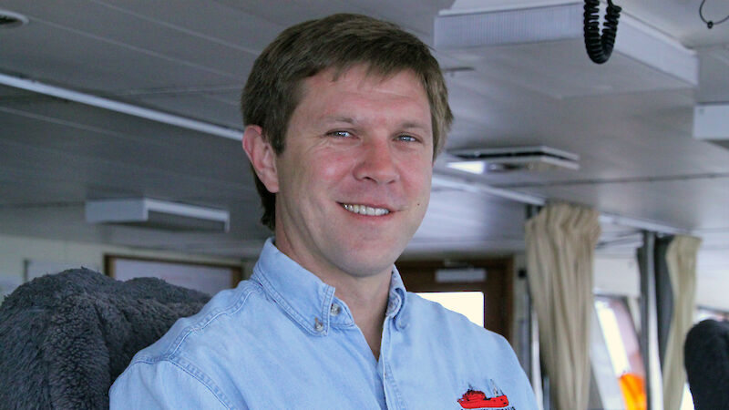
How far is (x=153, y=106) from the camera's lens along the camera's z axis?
507 centimetres

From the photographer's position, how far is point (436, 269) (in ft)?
42.9

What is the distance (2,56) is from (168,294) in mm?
2938

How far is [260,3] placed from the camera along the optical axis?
3.41m

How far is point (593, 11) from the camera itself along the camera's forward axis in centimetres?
271

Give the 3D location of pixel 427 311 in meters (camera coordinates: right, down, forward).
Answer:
(0.10, 0.17, 1.54)

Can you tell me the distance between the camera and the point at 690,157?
627 centimetres

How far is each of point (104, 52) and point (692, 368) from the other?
3032 mm

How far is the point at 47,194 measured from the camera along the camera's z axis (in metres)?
7.98

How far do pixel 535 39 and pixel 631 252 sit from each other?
9440mm

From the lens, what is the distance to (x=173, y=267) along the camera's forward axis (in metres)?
13.1

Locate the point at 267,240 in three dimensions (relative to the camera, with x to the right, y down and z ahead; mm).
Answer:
(-142, 53, 1441)

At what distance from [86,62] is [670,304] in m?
6.39

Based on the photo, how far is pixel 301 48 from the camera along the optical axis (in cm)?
138

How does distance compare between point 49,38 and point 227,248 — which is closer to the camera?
point 49,38

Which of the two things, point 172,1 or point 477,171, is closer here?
point 172,1

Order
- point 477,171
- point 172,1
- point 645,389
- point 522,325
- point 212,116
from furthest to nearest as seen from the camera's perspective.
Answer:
1. point 522,325
2. point 645,389
3. point 477,171
4. point 212,116
5. point 172,1

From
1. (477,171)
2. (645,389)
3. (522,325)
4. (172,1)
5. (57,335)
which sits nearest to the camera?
(57,335)

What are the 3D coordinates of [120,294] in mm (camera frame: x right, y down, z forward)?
(-358, 132, 1447)

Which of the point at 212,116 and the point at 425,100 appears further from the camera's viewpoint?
the point at 212,116

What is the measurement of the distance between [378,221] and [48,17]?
2.66m

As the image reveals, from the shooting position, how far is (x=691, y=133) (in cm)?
550

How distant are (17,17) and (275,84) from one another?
8.28 ft
